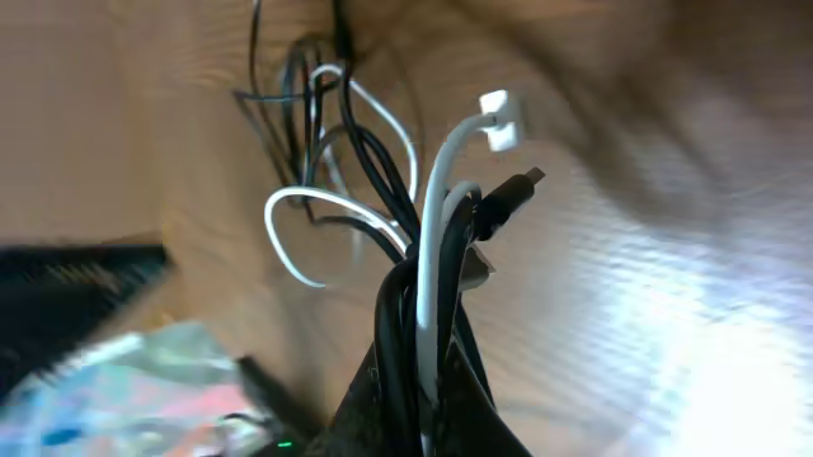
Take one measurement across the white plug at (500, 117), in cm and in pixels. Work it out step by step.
Actual span ≈ 2.6 cm
Edge pixels: (497, 90), (505, 149)
Span in the image = sqrt((505 - 497)^2 + (149 - 90)^2) = 60 px
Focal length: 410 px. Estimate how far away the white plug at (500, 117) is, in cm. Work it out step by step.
Depth = focal length * actual span / span in the image = 410 * 2.6 / 60 = 17.8 cm
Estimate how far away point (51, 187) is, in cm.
72.4
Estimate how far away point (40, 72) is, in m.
0.687
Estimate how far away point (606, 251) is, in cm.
16.6
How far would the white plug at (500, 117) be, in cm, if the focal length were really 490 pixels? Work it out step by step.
Depth = focal length * actual span / span in the image = 490 * 2.6 / 60 = 21.2 cm
